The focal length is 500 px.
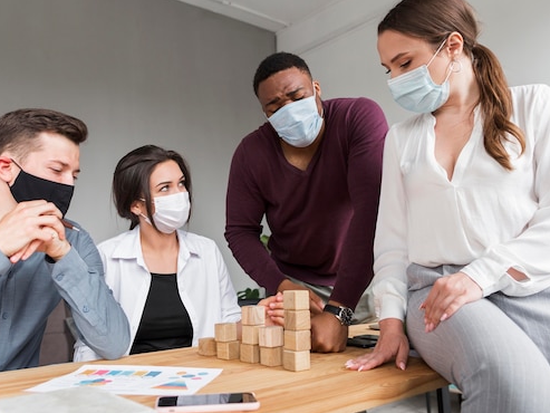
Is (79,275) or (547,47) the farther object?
(547,47)

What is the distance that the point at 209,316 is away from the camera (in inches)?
74.4

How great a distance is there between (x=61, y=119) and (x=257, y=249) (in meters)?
0.78

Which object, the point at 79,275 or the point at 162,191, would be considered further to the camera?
the point at 162,191

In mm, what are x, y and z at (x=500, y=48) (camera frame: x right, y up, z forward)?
(1453, 1020, 3320)

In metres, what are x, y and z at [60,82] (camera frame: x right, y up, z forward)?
(-1.55, 0.90, 3.55)

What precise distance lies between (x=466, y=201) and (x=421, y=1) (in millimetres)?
534

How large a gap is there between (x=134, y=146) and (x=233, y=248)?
7.45 feet

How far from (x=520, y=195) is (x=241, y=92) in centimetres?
374

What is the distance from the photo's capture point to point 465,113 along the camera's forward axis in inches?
49.7

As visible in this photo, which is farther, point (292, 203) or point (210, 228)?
point (210, 228)

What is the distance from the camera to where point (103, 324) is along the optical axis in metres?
1.27

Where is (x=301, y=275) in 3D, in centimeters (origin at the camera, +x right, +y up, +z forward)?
(10, -27, 196)

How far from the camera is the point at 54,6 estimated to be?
3562 mm

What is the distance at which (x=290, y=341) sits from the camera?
103 centimetres

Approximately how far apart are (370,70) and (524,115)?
309 centimetres

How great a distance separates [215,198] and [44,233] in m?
3.18

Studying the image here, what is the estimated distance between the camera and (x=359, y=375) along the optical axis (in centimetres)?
99

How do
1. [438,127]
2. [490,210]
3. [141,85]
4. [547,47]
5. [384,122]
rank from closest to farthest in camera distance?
[490,210] < [438,127] < [384,122] < [547,47] < [141,85]

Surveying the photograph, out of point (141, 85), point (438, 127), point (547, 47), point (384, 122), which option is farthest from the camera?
point (141, 85)

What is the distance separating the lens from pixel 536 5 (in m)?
3.16

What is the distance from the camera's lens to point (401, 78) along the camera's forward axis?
1296mm

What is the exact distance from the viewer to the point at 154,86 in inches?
158
